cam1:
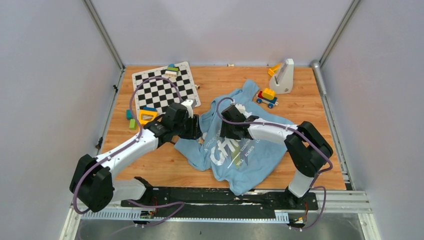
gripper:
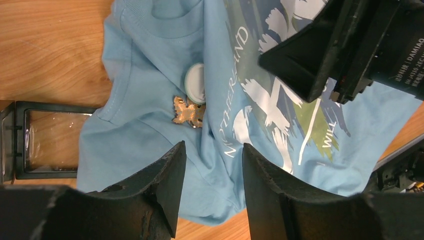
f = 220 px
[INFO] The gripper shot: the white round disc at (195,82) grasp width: 2.0 cm.
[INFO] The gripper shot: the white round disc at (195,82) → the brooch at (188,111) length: 3.4 cm.
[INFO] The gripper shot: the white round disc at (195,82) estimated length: 3.9 cm.
